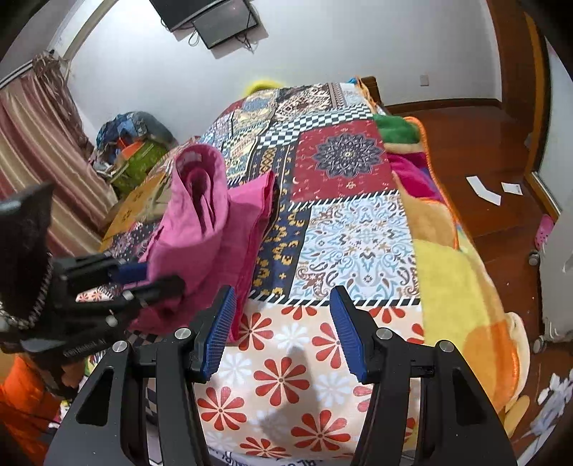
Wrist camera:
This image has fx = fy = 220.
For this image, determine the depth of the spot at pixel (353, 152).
13.5 in.
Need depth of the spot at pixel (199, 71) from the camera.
47.9 in.
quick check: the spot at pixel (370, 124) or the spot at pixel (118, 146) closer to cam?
The spot at pixel (370, 124).
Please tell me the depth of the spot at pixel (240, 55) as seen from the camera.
44.9 in.
